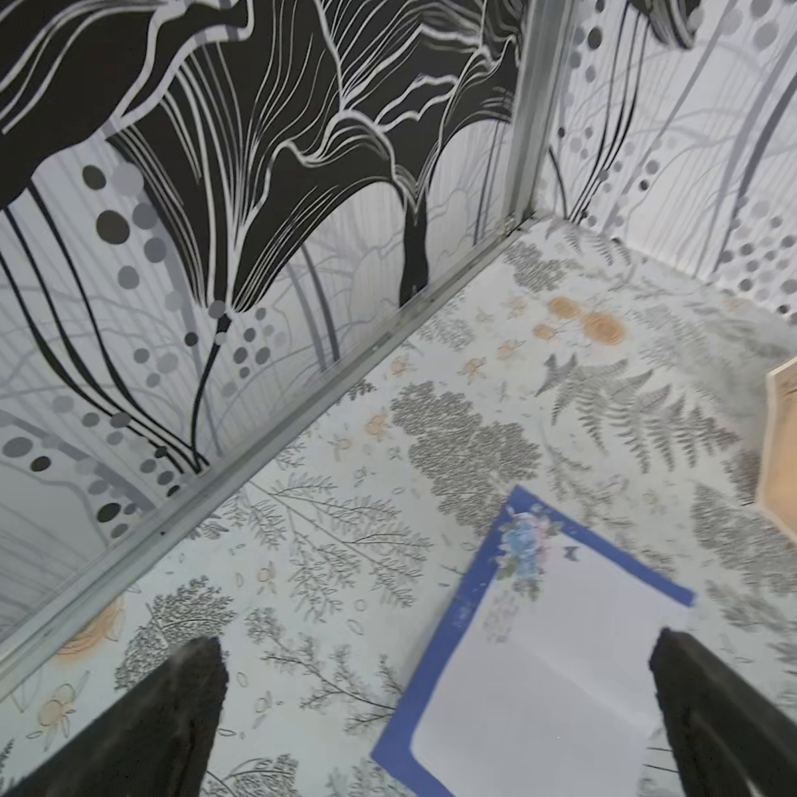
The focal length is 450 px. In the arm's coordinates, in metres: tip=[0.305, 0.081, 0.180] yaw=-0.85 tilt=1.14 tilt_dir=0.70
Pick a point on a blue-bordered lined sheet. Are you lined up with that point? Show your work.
Blue-bordered lined sheet: at (527, 709)
Going straight down, the gripper lands at: (418, 730)
Gap right in the picture ≈ 0.058 m
Gap up in the picture ≈ 0.008 m
Picture right, in the arm's axes = (cos(yaw), sin(yaw)) = (cos(-0.85), sin(-0.85)) = (0.660, -0.751)
Picture up, in the arm's axes = (-sin(yaw), cos(yaw)) = (0.751, 0.660)
Move = gap right × picture right + gap up × picture up = 0.058 × (0.660, -0.751) + 0.008 × (0.751, 0.660) = (0.044, -0.038) m
Goal = tip + move = (0.305, 0.081) + (0.044, -0.038) = (0.349, 0.043) m
Length of the move = √(0.044² + (-0.038)²) = 0.058 m
Lined up (within 0.02 m)? 0.058 ≥ 0.02, so no
